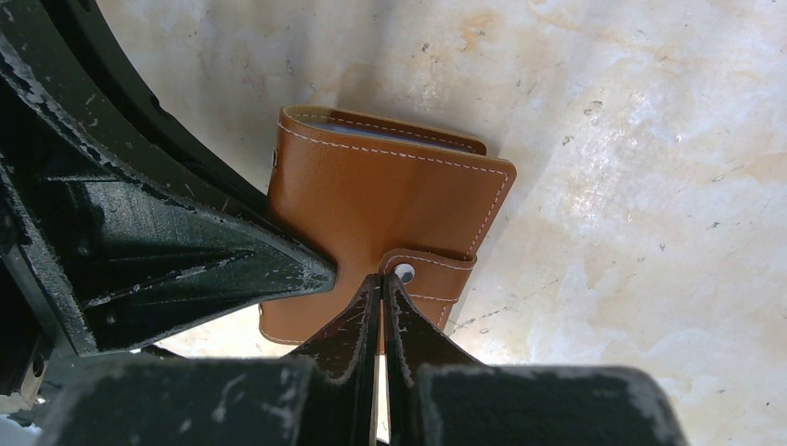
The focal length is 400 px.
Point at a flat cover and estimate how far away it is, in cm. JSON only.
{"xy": [371, 195], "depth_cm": 13.4}
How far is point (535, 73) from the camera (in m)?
0.138
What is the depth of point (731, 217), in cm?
14.0
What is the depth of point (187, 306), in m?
0.136
